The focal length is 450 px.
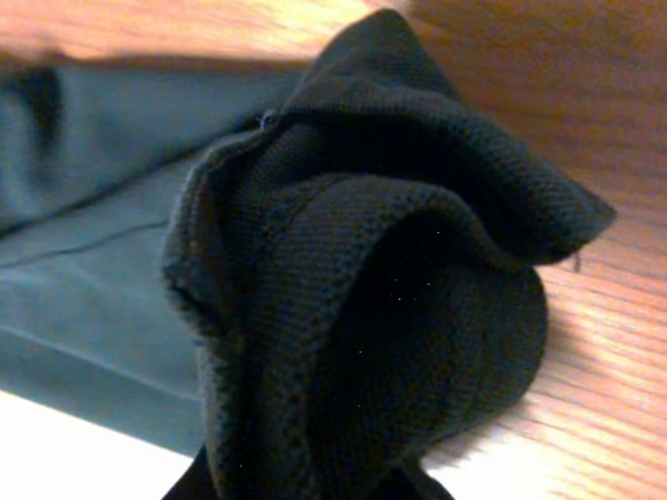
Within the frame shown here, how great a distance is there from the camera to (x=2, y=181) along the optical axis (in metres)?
0.151

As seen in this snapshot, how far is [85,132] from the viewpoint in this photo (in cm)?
13.6

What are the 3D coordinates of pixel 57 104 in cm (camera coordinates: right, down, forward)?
(-9.1, -4.8, 14.0)

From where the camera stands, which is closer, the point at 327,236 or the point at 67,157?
the point at 327,236

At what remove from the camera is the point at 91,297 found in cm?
15.4

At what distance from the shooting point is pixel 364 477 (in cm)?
6.6

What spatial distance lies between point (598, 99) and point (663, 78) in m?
0.012

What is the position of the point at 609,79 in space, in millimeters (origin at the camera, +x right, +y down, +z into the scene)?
(61, -38, 105)

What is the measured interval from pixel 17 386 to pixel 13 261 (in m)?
0.076

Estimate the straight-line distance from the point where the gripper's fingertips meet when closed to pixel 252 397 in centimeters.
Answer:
3.4

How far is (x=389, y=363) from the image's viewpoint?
3.04 inches

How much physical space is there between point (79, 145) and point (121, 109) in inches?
0.76

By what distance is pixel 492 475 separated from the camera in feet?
0.489

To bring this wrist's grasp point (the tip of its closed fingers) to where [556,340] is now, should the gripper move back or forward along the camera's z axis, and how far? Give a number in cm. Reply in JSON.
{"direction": "forward", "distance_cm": 3.4}

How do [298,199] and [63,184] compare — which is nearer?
[298,199]

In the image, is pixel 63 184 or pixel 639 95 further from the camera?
pixel 63 184

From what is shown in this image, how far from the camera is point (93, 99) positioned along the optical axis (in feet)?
0.446

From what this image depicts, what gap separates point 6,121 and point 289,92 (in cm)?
10.7

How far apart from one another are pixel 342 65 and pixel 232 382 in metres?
0.073

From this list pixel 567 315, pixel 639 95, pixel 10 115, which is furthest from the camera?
pixel 10 115

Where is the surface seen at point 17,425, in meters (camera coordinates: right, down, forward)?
(-0.178, 0.099, 0.236)

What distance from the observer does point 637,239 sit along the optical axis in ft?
0.375

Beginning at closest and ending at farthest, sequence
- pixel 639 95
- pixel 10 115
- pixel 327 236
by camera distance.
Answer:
pixel 327 236, pixel 639 95, pixel 10 115

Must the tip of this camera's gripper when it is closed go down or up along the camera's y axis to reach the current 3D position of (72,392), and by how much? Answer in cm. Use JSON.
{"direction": "down", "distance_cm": 2.7}

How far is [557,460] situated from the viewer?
5.52 inches

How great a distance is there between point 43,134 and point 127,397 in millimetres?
104

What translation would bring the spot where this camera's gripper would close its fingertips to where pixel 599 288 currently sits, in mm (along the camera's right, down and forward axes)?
(76, -25, 26)
